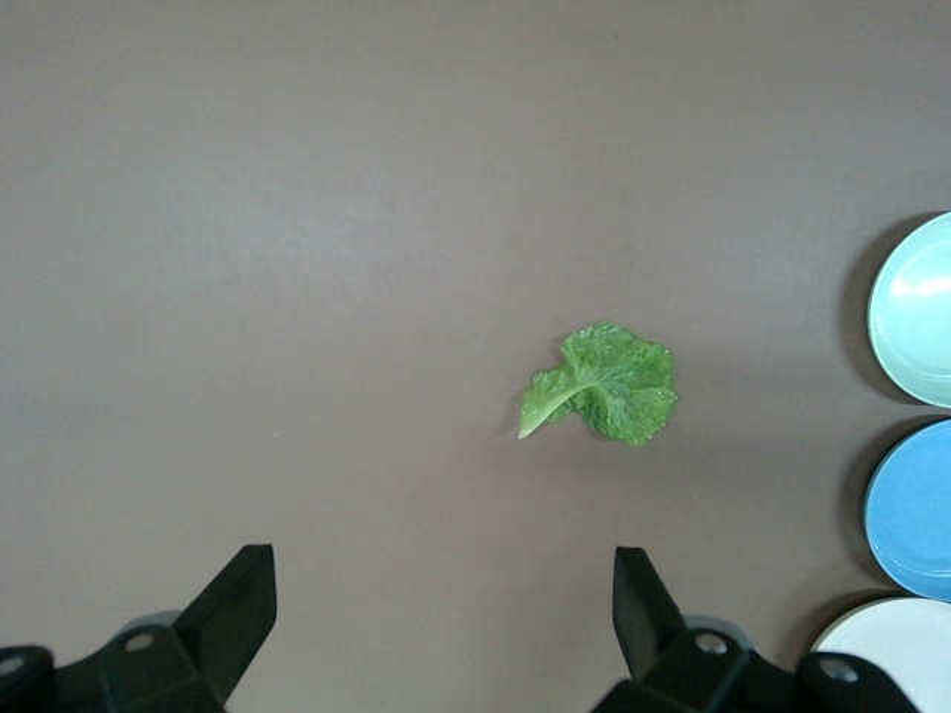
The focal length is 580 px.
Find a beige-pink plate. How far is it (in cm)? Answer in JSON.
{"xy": [892, 654], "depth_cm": 62.7}
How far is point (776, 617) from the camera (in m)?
0.635
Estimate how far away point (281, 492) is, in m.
0.628
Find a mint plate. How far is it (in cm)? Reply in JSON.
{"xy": [919, 306], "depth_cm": 57.7}
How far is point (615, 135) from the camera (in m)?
0.576
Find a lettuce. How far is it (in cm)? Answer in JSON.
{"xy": [602, 386], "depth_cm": 59.0}
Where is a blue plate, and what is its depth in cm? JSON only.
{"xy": [920, 513], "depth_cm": 60.9}
